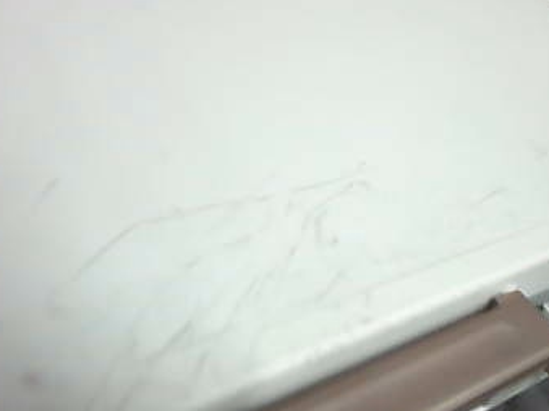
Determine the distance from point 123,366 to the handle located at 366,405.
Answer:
6.7 cm
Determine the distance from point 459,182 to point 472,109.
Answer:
4.7 cm
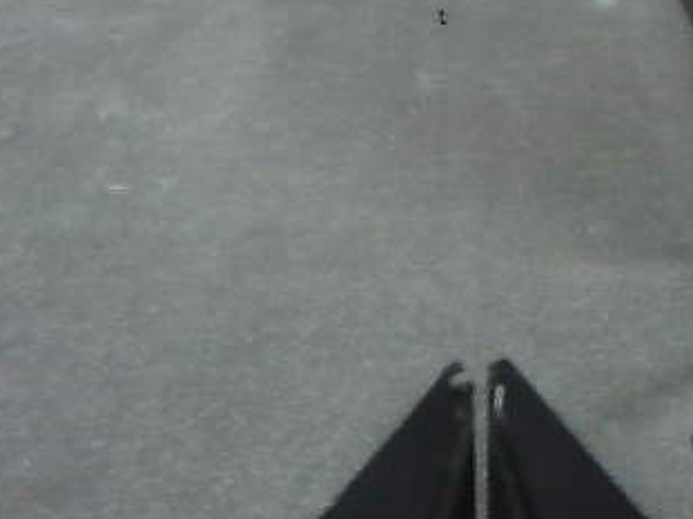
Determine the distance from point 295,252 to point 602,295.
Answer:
9.9 cm
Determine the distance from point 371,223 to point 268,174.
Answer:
5.0 cm
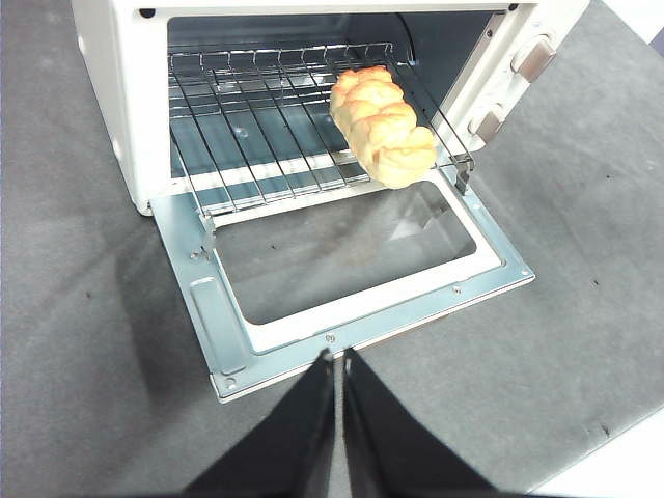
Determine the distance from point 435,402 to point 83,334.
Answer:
26.4 cm
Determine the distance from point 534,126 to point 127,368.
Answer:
56.1 cm
